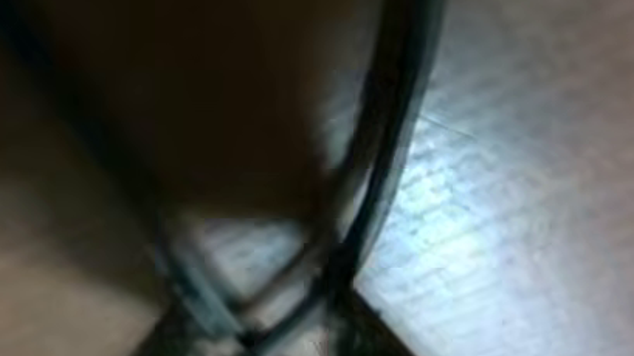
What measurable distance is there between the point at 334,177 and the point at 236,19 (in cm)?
2.9

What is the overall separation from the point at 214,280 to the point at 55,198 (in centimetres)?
3.1

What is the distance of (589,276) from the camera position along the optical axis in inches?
3.98

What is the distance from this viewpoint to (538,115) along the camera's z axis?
3.12 inches

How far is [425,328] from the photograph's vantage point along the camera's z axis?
10.5 centimetres

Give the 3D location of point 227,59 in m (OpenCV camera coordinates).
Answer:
(-0.012, -0.016, 0.068)

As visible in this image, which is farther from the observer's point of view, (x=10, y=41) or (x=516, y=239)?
(x=516, y=239)

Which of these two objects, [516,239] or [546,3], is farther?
[516,239]

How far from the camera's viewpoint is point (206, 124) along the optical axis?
7.3cm

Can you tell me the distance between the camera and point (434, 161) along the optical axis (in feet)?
0.268

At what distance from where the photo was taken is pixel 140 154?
74 millimetres

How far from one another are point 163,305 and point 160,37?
5.2 centimetres

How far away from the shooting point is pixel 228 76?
0.069 meters

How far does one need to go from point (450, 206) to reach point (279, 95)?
3.5cm

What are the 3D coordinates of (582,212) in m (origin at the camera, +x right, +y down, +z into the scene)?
(0.044, 0.006, 0.092)

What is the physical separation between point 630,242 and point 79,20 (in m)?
0.098

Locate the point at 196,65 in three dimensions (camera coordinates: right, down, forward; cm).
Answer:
(-1.7, -1.6, 6.8)

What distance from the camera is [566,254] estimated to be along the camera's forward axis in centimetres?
9.7

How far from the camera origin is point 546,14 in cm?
7.0

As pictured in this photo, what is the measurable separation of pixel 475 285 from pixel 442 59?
0.047m

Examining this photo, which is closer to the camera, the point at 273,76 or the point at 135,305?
the point at 273,76
